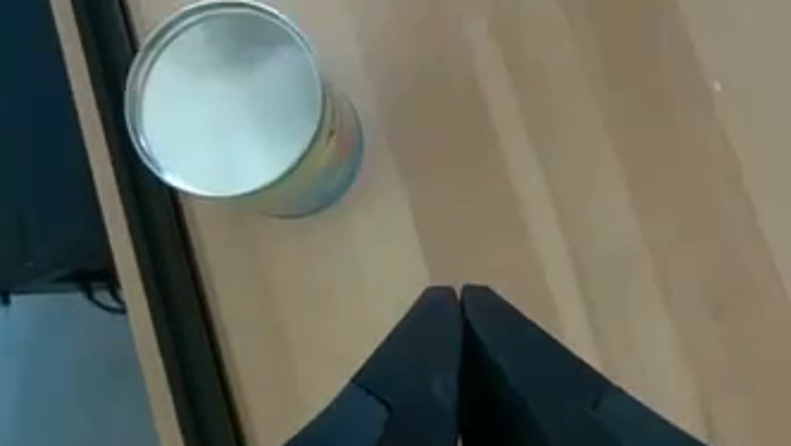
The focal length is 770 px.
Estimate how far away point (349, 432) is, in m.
0.064
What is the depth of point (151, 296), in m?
0.338
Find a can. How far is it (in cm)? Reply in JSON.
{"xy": [244, 129], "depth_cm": 26.1}
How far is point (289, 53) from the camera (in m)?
0.262
